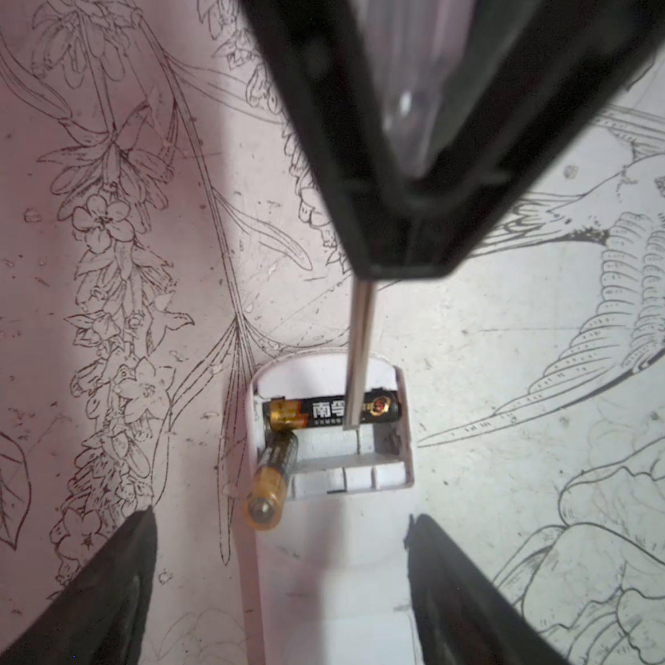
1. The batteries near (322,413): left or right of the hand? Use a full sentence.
To bring the tool in line with the batteries near (322,413), nudge it right.
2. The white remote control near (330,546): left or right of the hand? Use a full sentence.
To bring the tool in line with the white remote control near (330,546), nudge it right.
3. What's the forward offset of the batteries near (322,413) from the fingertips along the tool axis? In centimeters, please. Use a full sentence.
The axial distance from the jaws to the batteries near (322,413) is 4.1 cm.
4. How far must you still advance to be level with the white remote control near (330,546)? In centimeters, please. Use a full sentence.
The fingertips would draw level with the white remote control near (330,546) after a forward move of 1.8 cm.
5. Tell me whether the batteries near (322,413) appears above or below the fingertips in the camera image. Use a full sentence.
In the camera image, the batteries near (322,413) is above the fingertips.
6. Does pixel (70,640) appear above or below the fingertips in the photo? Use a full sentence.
Pixel (70,640) appears below the fingertips in the photo.
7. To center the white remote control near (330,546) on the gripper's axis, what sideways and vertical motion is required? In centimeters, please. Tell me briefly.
Go 1.8 cm to the right and 2.9 cm down.
